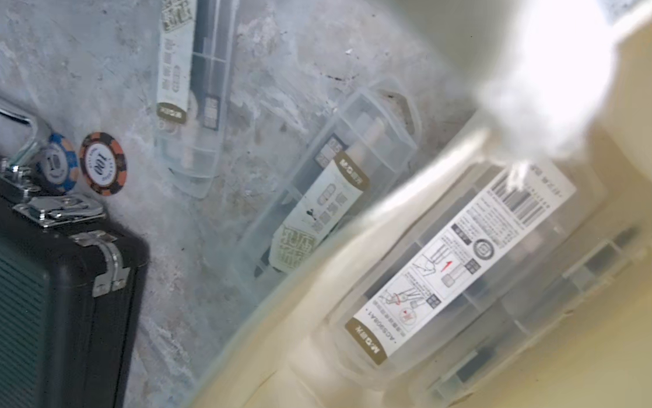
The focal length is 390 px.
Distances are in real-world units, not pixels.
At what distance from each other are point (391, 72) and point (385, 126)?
3.0 centimetres

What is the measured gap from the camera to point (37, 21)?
0.999 feet

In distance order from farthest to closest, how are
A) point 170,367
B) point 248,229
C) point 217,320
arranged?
point 170,367 > point 217,320 > point 248,229

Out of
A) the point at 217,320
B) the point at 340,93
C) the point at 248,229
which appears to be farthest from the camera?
the point at 217,320

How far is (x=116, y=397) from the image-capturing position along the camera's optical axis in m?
0.302

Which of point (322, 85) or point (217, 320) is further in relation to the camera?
point (217, 320)

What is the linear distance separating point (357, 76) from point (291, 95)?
41 millimetres

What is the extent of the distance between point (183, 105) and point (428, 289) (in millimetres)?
168

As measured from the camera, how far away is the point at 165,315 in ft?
0.958

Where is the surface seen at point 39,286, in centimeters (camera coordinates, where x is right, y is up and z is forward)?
(-16.2, -4.5, 23.9)

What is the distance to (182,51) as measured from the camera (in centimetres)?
23.4

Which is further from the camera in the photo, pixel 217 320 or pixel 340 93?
pixel 217 320

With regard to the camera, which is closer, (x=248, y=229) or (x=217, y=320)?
(x=248, y=229)

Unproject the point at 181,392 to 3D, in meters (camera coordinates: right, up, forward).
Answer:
(-0.107, -0.134, 0.296)

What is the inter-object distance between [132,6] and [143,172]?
3.79 inches

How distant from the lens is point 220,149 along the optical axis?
248 millimetres

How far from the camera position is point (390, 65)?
0.205m

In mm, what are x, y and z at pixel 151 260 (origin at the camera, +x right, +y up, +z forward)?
(-122, -39, 289)

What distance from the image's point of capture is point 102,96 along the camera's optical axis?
0.289 metres

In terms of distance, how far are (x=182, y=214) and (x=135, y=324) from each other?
0.292 feet

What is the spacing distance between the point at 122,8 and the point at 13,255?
0.155 m

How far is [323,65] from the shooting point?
0.722 ft

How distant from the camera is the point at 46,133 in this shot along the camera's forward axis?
30.4 cm
